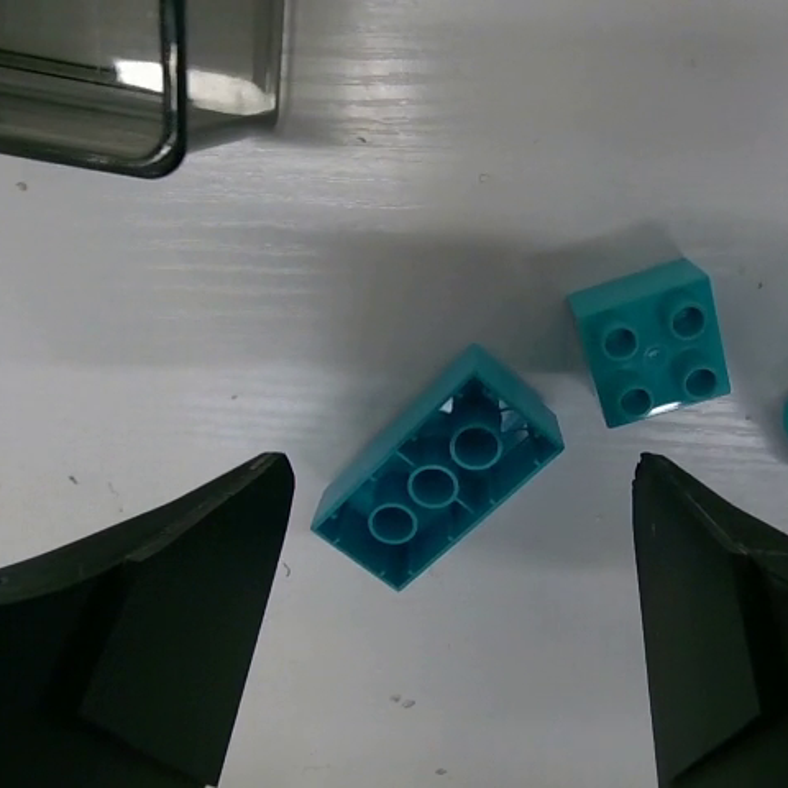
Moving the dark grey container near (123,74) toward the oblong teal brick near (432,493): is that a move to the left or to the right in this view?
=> Right.
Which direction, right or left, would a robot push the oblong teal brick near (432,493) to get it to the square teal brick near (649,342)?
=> Right.
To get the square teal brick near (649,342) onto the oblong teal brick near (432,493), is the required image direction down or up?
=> Down.
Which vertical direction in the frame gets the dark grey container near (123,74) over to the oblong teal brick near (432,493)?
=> Down.
